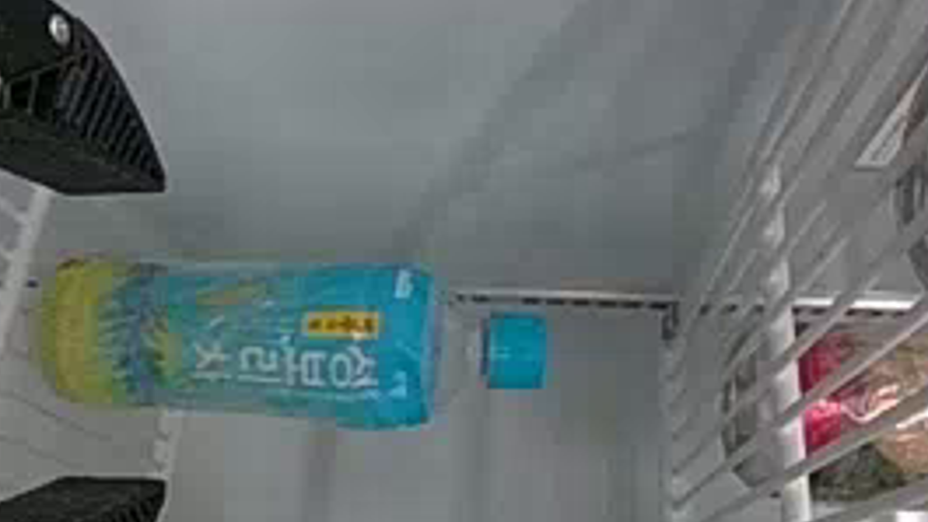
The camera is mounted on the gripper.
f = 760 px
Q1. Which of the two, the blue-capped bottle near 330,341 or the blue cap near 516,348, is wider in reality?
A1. The blue-capped bottle

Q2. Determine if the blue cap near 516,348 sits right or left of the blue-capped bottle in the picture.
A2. Right

